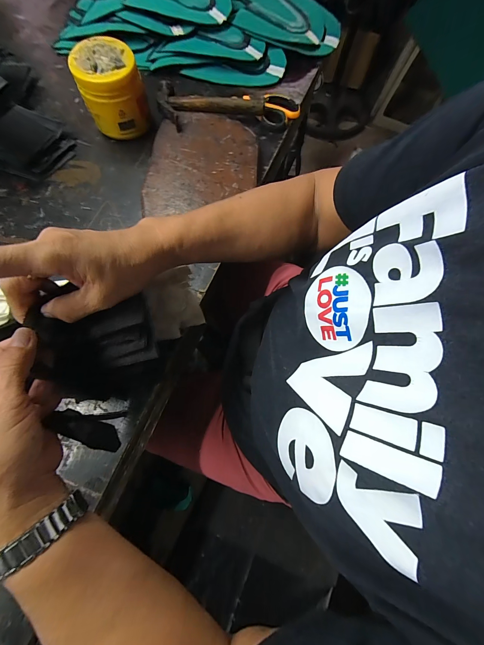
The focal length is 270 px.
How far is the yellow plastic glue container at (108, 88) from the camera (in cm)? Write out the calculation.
Opposite edges: (90, 37), (135, 139)
Real size ≈ 18.0 cm
Size in the image = √((135 - 90)² + (139 - 37)²) = 111 px
Distance = focal length × real size / size in the image = 270 × 18.0 / 111 = 43.8 cm
